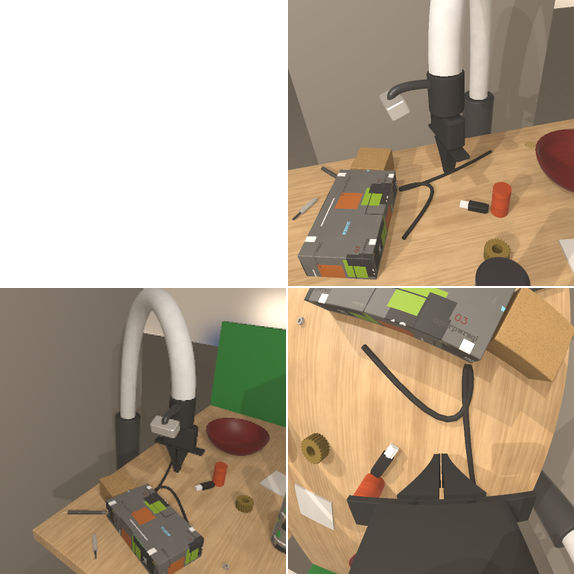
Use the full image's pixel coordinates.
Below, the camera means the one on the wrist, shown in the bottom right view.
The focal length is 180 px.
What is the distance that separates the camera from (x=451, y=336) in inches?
4.79

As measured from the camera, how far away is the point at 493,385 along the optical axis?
0.592 feet

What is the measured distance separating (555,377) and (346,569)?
0.633 metres

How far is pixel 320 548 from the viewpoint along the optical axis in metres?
0.318

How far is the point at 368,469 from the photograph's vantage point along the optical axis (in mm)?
223

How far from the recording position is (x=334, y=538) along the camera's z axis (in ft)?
0.954

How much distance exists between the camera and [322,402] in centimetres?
19.5

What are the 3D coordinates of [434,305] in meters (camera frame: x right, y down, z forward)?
(0.002, -0.099, 0.113)

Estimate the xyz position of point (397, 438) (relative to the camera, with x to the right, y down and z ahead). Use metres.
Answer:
(-0.039, 0.009, 0.206)

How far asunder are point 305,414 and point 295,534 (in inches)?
14.68

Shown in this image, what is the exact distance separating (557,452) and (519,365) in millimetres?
623

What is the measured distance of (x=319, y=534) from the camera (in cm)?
29.2

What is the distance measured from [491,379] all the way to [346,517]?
1.029ft

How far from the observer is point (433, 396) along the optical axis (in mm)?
188
